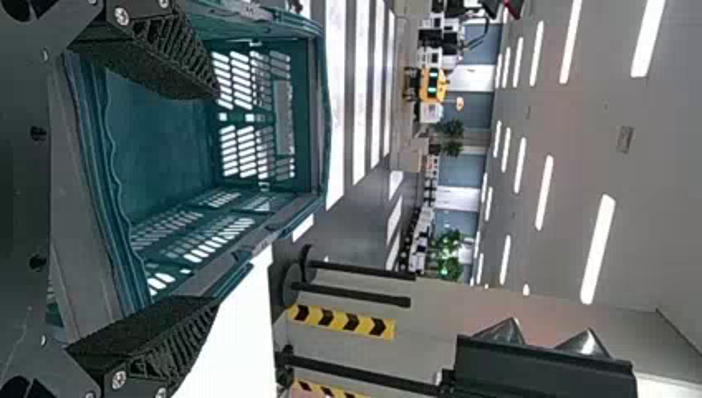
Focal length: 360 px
What's the depth of the crate near (166, 141) in this frame? -> 39 centimetres
How far into the scene is the spot at pixel (543, 140), counting from the camera? -> 638 centimetres
Roughly how far is the spot at pixel (606, 72) from the crate near (166, 141) in the actual scene? -> 498 centimetres
Would you say the spot at pixel (457, 310) lies more than 100 centimetres from where the camera is? Write 1 for yes and 0 for no. -> 1
Find the distance between the spot at pixel (540, 335) and the camera. -> 242 centimetres
the camera and the spot at pixel (419, 95) less than 400 centimetres apart? Write 1 for yes and 0 for no. -> 0
